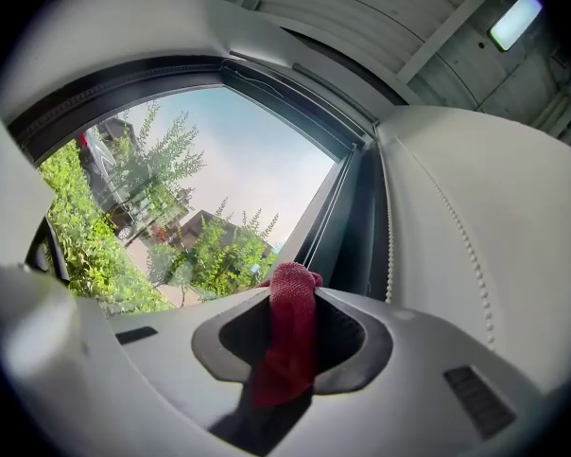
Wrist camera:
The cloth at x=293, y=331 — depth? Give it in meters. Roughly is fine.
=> 0.08 m
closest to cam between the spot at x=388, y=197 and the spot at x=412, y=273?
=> the spot at x=412, y=273
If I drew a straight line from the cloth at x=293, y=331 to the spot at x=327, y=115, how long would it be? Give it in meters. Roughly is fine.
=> 0.54 m
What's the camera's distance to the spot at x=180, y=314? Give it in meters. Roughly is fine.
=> 0.06 m
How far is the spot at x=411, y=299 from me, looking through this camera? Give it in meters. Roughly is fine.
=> 0.09 m
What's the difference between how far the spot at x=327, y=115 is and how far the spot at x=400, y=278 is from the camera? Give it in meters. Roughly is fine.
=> 0.27 m
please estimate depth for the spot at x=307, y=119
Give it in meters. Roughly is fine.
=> 0.40 m
